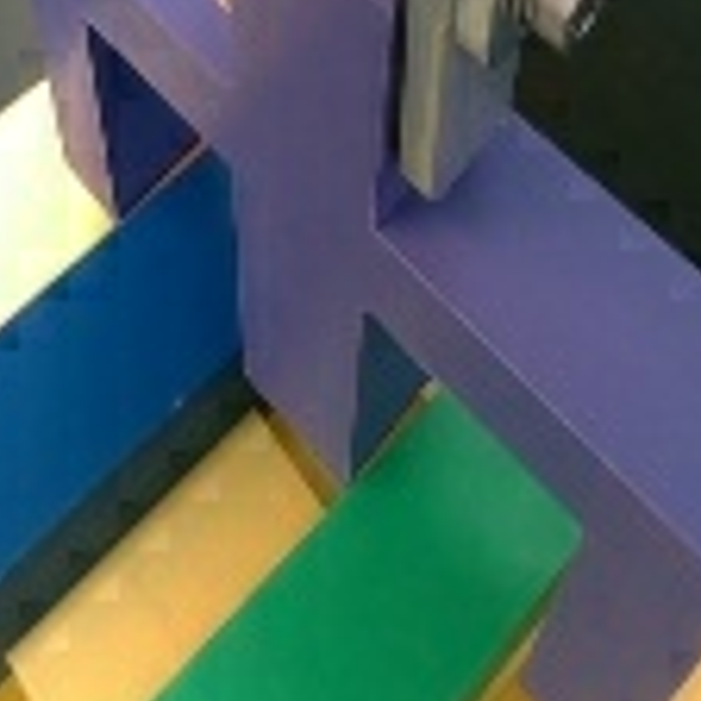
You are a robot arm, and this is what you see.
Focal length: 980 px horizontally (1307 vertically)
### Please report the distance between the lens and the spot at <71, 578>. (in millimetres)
The depth is 213 millimetres.

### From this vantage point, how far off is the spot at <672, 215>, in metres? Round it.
Close to 0.31 metres.

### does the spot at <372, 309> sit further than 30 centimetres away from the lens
no

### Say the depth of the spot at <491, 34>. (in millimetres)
The camera is 114 millimetres from the spot at <491, 34>.

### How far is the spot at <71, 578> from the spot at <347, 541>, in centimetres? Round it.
Around 6 centimetres, point to point.

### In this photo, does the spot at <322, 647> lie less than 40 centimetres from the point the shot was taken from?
yes

